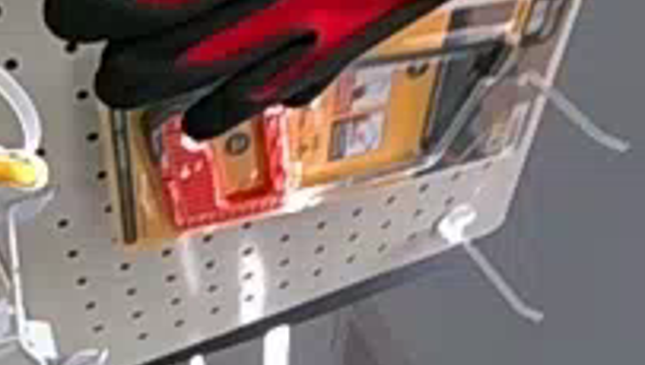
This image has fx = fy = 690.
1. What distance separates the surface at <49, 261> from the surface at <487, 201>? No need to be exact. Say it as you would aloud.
thirty-seven centimetres
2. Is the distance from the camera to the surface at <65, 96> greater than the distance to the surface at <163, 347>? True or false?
false
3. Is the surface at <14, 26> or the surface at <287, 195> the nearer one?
the surface at <14, 26>
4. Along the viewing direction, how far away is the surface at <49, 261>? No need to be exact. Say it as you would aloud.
forty centimetres
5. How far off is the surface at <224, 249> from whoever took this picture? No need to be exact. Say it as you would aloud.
forty-seven centimetres
